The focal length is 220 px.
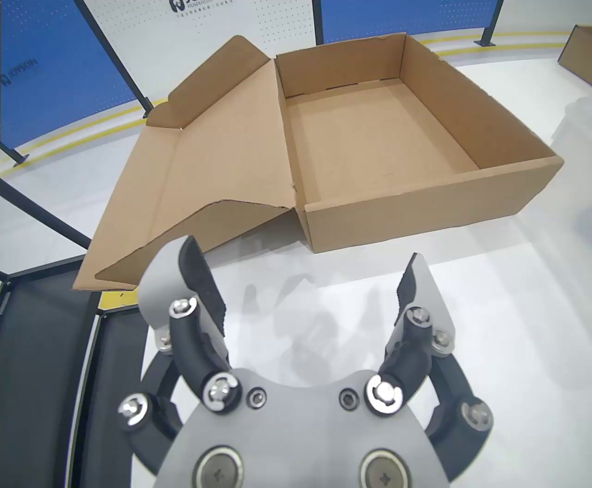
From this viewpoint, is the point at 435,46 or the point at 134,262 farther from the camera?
the point at 435,46

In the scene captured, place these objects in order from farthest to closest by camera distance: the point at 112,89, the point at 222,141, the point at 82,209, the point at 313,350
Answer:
the point at 112,89
the point at 82,209
the point at 222,141
the point at 313,350

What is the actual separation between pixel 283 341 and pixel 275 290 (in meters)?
0.05

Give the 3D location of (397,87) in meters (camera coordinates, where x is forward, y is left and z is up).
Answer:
(0.353, -0.171, 0.261)

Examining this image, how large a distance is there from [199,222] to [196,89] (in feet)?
1.05

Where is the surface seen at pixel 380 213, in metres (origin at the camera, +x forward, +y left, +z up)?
(0.176, -0.070, 0.025)

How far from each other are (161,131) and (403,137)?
1.304 feet

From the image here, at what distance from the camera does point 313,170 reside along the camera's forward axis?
296mm

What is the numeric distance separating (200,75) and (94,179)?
149.9 centimetres

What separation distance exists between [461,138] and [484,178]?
0.498ft

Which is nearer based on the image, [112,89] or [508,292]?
[508,292]

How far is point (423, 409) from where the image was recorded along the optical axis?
14.8 cm

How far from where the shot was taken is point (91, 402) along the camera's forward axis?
22.12 inches

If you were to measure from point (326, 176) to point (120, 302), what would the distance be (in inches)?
36.60

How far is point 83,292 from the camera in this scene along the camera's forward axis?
466 mm

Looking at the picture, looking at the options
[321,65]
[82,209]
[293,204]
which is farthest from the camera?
[82,209]

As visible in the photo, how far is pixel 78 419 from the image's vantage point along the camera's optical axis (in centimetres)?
53.8

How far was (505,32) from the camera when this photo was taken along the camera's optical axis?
1.59 metres

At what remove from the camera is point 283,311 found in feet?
0.65

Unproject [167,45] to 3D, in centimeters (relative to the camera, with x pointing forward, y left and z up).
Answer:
(135.6, 82.8, 131.1)

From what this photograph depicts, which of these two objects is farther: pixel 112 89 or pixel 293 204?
pixel 112 89

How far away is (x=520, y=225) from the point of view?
201mm

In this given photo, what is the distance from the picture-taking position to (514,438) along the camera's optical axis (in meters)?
0.13
